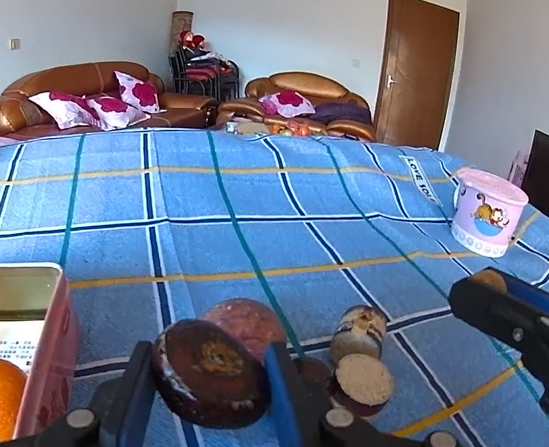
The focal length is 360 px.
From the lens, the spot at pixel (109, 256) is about 0.26 m away.
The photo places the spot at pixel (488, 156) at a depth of 3.04 m.
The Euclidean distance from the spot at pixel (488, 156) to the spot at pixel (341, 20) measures 2.19 m.
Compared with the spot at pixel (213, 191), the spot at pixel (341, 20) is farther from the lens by 3.25 m.
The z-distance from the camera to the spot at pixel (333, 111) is 3.38 m.
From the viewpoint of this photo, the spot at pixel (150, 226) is 0.30 m away.
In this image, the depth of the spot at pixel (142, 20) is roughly 3.23 m.
